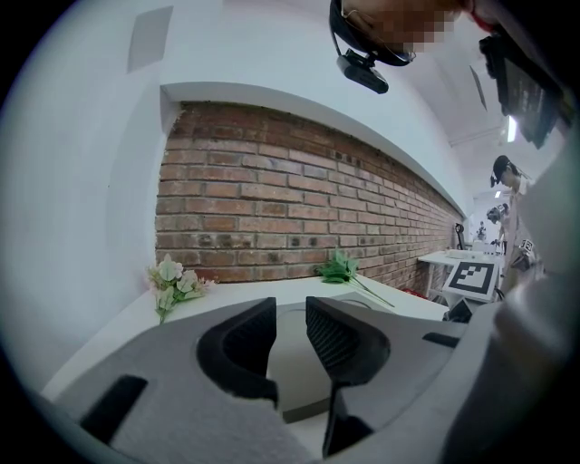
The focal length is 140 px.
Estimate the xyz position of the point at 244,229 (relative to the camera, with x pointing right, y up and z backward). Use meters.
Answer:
(-0.157, 0.010, -0.453)

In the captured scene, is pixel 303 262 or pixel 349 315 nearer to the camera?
pixel 349 315

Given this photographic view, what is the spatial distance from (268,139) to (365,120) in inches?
17.39

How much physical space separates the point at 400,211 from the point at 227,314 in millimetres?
1069

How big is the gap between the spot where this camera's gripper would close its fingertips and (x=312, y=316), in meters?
0.022

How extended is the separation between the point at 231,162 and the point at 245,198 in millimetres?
143

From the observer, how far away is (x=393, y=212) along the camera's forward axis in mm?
745

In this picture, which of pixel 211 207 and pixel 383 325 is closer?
pixel 383 325

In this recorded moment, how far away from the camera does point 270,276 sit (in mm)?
488

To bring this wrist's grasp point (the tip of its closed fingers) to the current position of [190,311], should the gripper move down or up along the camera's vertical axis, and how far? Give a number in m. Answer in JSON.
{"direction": "down", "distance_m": 0.127}

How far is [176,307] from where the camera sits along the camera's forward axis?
0.243 metres

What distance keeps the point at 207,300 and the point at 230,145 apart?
1.686 ft

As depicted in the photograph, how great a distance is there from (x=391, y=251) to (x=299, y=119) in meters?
0.908

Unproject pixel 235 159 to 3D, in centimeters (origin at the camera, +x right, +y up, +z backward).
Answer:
(-19.6, 26.1, -43.6)

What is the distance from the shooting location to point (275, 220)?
491 mm

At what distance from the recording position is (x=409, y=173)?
0.832 m

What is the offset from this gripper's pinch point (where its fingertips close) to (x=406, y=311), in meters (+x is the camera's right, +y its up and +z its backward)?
(0.284, -0.144, -0.141)

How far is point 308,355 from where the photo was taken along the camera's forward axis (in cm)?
12.8

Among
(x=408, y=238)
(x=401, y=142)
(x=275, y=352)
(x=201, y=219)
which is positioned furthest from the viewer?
(x=408, y=238)

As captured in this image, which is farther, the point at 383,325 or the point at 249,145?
the point at 249,145

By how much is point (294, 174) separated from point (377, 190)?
51.1cm

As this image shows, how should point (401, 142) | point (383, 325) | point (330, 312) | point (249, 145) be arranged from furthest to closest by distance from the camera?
1. point (401, 142)
2. point (249, 145)
3. point (330, 312)
4. point (383, 325)

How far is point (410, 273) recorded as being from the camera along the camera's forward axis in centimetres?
87.4

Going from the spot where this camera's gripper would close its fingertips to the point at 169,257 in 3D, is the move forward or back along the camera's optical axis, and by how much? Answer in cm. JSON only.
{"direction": "forward", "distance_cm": 17.8}

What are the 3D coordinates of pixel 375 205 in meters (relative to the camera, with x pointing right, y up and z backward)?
(0.475, 0.153, -0.678)

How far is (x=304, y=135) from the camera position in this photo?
0.525 meters

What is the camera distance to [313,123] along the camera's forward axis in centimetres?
53.5
